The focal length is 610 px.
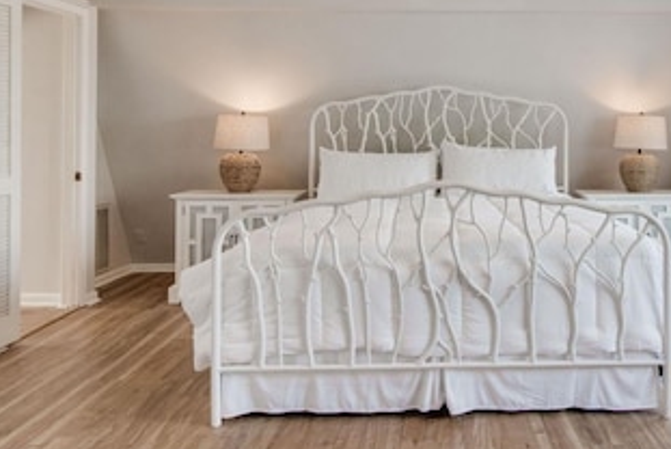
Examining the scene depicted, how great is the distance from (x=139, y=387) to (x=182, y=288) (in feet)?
2.13

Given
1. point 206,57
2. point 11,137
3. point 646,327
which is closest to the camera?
point 646,327

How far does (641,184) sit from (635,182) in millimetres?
48

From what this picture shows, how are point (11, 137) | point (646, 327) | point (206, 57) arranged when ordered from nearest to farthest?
point (646, 327) < point (11, 137) < point (206, 57)

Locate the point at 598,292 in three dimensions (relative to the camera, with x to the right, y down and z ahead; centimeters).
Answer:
(109, 29, 240)

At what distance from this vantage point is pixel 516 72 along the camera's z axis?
4223mm

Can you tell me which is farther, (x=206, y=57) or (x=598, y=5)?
(x=206, y=57)

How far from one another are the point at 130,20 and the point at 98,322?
2.03m

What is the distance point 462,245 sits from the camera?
255 cm

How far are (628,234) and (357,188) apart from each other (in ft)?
6.11

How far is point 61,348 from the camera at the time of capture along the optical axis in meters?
3.84

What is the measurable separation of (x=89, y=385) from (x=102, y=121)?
2323 millimetres

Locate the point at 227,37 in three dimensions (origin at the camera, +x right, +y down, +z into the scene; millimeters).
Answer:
(-735, -1347, 4501)

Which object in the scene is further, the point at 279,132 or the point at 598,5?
the point at 279,132

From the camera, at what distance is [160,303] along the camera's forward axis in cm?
463

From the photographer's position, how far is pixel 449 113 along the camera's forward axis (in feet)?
14.4

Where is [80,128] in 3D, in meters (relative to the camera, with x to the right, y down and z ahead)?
(-1.63, -0.67, 4.50)

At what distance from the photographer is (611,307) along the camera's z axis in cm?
240

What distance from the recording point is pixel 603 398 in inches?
97.1

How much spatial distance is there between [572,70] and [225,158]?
8.50 feet

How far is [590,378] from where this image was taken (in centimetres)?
247

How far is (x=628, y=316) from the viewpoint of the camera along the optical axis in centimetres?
239

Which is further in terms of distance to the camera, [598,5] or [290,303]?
[598,5]
